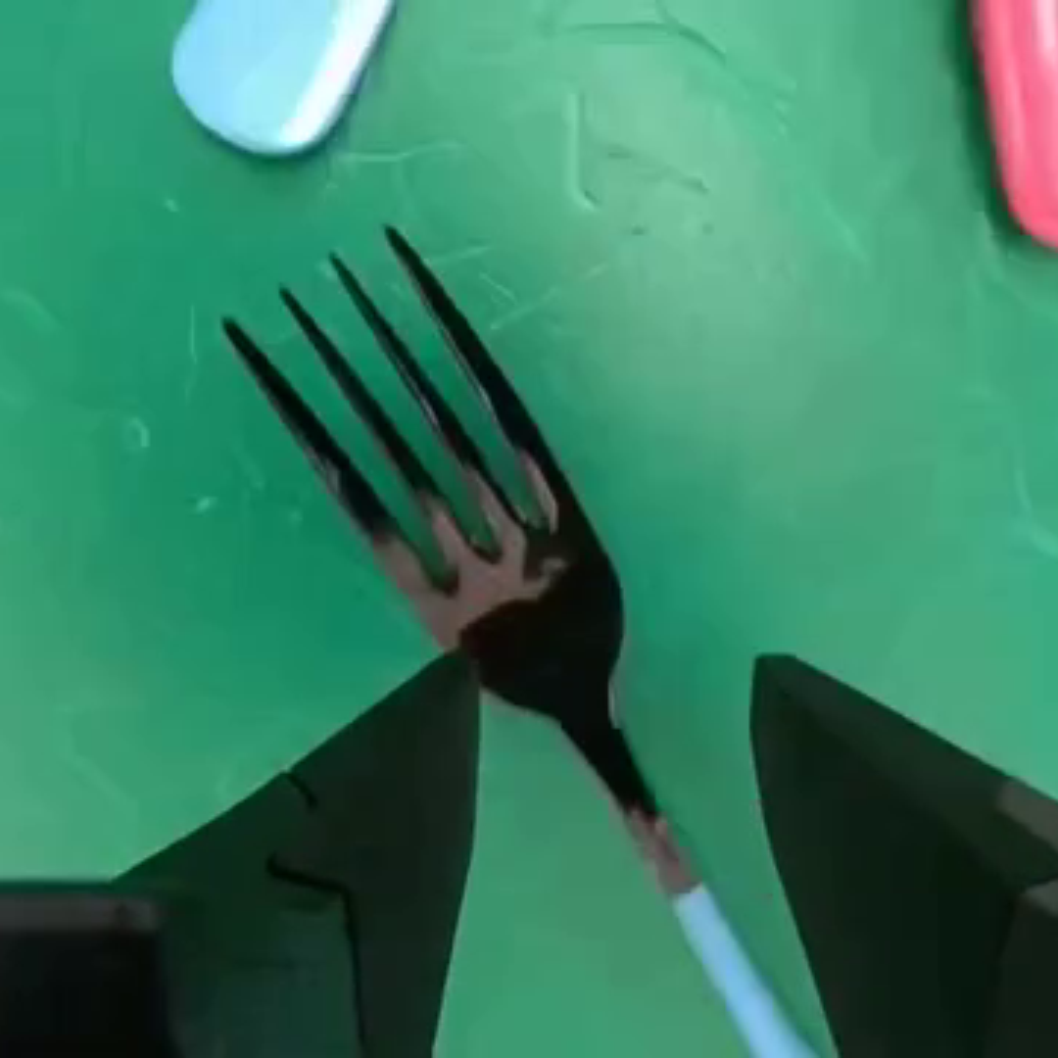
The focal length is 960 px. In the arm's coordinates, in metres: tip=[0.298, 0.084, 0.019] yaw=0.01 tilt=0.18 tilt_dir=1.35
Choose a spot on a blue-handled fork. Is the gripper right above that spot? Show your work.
Blue-handled fork: pixel (530, 601)
Going straight down, the gripper lands at: (602, 650)
Offset right in the image ≈ -0.010 m
Offset up in the image ≈ 0.007 m
Image right, in the arm's axes = (cos(yaw), sin(yaw)) = (cos(0.01), sin(0.01)) = (1.000, 0.010)
Image up, in the arm's axes = (-sin(yaw), cos(yaw)) = (-0.010, 1.000)
Move = offset right · image right + offset up · image up = -0.010 · (1.000, 0.010) + 0.007 · (-0.010, 1.000) = (-0.010, 0.007) m
New position = tip + move = (0.298, 0.084) + (-0.010, 0.007) = (0.288, 0.091) m
Length of the move = √((-0.010)² + 0.007²) = 0.012 m
Lined up (within 0.02 m)? 0.012 < 0.02, so yes
